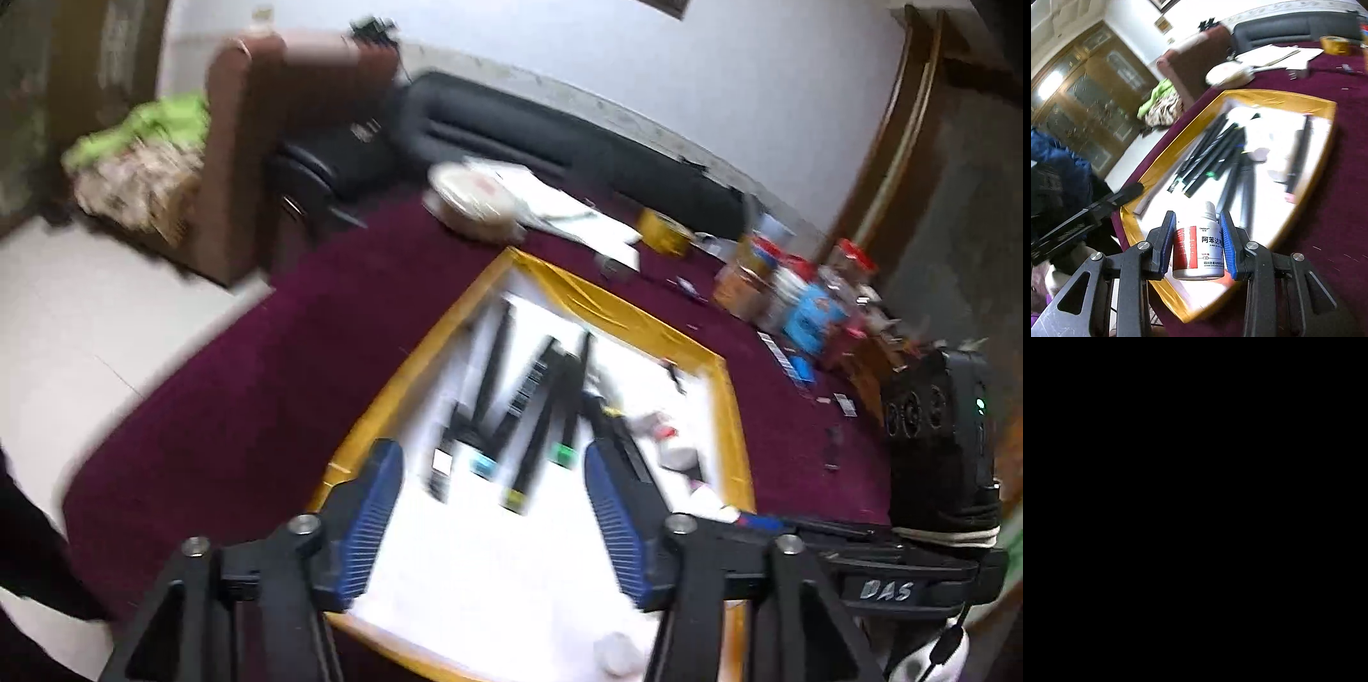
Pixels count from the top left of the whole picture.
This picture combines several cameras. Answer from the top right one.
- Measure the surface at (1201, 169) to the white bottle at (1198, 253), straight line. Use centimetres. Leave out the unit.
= 16.3
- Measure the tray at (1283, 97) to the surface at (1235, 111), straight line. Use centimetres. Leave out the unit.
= 10.9
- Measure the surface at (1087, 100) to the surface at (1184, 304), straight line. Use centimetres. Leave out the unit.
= 314.2
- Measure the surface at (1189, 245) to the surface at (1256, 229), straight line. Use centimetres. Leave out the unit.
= 9.5
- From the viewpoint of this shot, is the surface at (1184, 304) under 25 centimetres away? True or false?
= true
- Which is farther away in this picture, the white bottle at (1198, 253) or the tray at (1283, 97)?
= tray
